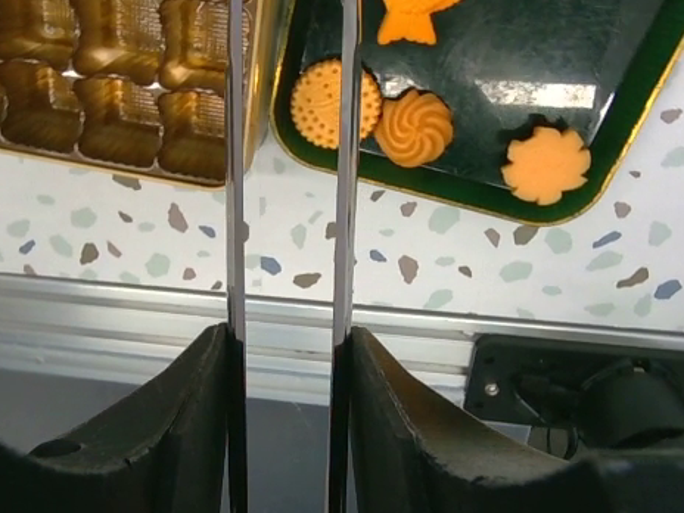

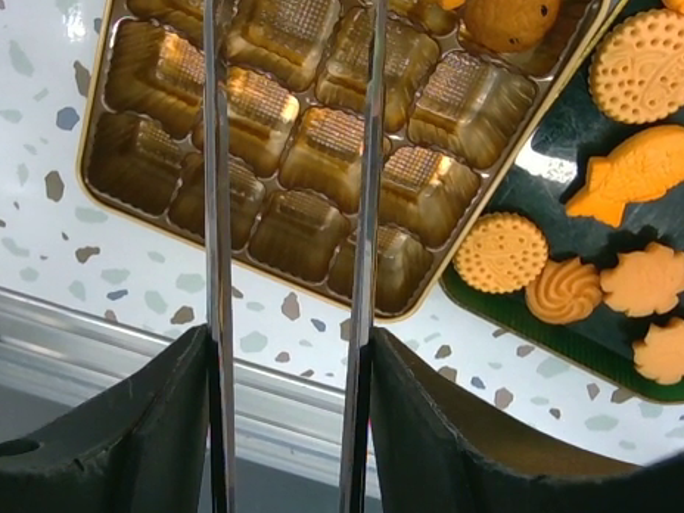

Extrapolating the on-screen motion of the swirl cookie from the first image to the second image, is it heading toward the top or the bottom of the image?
The bottom
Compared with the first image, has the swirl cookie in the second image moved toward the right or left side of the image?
Right
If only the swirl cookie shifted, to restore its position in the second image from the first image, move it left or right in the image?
Right
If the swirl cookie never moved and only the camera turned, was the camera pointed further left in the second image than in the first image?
Yes
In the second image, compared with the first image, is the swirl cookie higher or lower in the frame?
Lower
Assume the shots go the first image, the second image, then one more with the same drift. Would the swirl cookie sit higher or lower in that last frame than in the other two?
Lower
